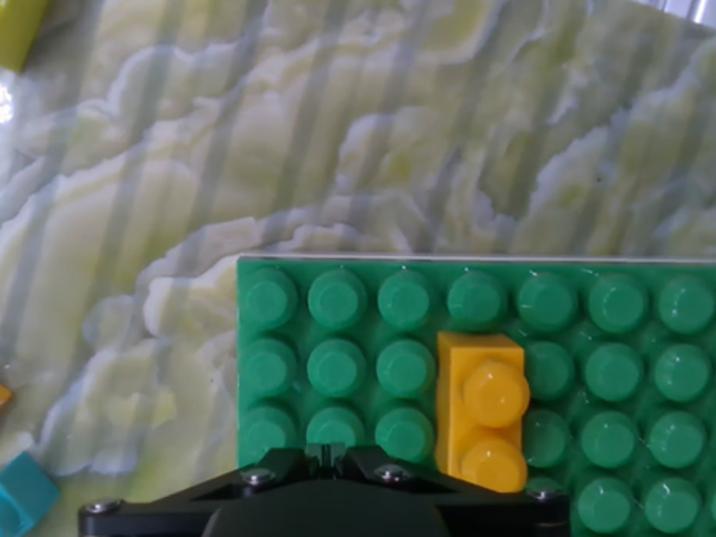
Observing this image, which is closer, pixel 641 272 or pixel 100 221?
pixel 641 272

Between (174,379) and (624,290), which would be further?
(174,379)

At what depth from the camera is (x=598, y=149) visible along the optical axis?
1.223ft

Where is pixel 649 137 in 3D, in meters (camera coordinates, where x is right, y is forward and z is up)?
(0.154, 0.373, 0.070)

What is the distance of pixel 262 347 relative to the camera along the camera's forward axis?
313mm

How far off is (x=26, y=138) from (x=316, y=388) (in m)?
0.20

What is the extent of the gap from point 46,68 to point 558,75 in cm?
26.6

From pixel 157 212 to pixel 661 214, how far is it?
0.885 ft

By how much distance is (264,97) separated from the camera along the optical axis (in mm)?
360

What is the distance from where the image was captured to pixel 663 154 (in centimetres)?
37.5

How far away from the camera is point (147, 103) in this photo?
1.174ft

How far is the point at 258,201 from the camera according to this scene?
0.37 metres

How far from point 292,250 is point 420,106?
10.2cm

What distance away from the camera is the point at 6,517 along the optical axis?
0.33 m

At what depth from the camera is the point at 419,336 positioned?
32.3 centimetres

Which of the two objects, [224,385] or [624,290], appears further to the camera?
[224,385]

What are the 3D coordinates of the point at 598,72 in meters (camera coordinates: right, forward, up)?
(0.126, 0.368, 0.103)

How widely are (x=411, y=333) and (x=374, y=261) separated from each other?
3.8 cm

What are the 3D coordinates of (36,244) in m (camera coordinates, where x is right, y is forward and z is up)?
(-0.171, 0.363, 0.013)

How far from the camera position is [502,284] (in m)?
0.32

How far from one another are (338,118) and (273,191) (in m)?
0.05
